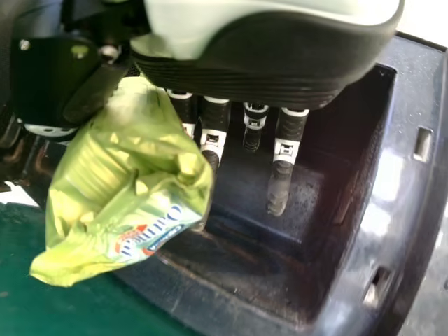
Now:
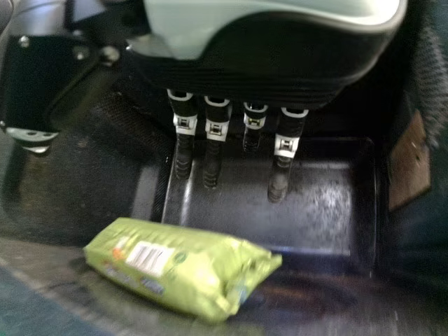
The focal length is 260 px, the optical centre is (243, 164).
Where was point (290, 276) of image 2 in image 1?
[252, 244]
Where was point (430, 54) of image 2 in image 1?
[372, 144]
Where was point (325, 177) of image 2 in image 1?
[304, 179]
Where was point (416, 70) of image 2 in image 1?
[369, 144]
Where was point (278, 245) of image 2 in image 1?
[252, 218]
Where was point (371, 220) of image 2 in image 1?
[325, 223]
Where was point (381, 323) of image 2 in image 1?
[271, 287]
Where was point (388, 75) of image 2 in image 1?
[360, 131]
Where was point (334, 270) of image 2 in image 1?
[286, 250]
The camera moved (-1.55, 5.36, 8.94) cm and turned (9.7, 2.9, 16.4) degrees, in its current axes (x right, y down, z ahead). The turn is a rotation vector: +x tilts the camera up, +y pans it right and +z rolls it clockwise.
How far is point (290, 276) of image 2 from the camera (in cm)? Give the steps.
Same point in image 1: (252, 244)
Lens distortion: too large to triangulate
Depth by eye: about 29.0 cm
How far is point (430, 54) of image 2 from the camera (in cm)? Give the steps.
Same point in image 1: (372, 144)
Lens distortion: too large to triangulate
Depth by eye: about 12.1 cm
